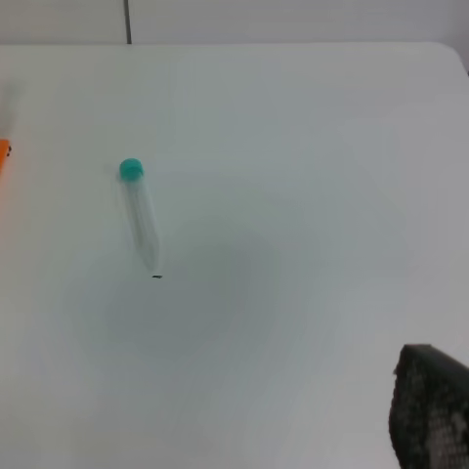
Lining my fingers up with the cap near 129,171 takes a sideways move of 1.0 inches left.
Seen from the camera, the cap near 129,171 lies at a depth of 21.8 inches.
